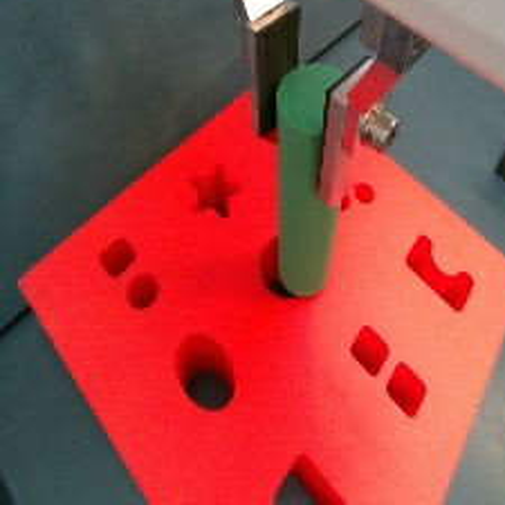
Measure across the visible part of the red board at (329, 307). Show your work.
Physical span ~ 23.4 cm
Endpoints: (133, 474), (447, 209)
Span in the image = sqrt((447 - 133)**2 + (474 - 209)**2) = 411 px
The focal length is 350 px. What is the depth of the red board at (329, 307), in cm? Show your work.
Distance from the camera = focal length * physical span / span in the image = 350 * 23.4 / 411 = 19.9 cm
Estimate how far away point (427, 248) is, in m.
0.248
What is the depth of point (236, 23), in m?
0.335
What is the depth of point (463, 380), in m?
0.202
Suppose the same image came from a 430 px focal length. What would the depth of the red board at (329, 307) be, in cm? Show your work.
Distance from the camera = focal length * physical span / span in the image = 430 * 23.4 / 411 = 24.5 cm
